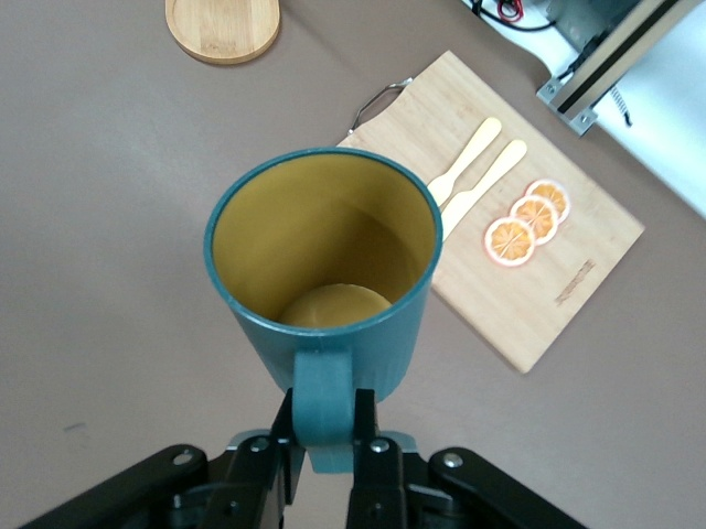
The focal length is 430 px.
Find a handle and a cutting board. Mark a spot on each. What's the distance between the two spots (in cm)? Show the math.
Handle: at (322, 396), depth ≈ 12.9 cm
Cutting board: at (521, 305), depth ≈ 47.8 cm
Gap in the image plane ≈ 19.5 cm
Depth gap = 47.8 − 12.9 = 34.9 cm
Straight-line distance = √(gap in the image plane² + depth gap²) = √(19.5² + 34.9²) = 40.0 cm
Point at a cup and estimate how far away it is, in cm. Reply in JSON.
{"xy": [322, 243], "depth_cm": 21.3}
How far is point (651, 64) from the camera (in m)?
0.595
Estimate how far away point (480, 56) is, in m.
0.561
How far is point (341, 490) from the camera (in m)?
0.430
